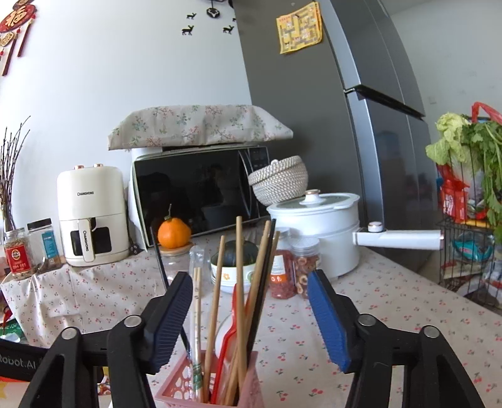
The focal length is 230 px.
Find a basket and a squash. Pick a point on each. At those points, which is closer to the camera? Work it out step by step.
Basket: at (283, 180), depth ≈ 59.3 cm
Squash: at (173, 234), depth ≈ 50.1 cm
Compare the depths: 50.1 < 59.3
Answer: squash
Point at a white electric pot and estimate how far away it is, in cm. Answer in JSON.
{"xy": [326, 217], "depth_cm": 45.9}
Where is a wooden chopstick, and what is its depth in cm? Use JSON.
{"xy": [210, 347], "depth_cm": 18.5}
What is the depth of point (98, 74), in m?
0.73
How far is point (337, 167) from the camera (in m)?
0.76
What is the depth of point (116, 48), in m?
0.76
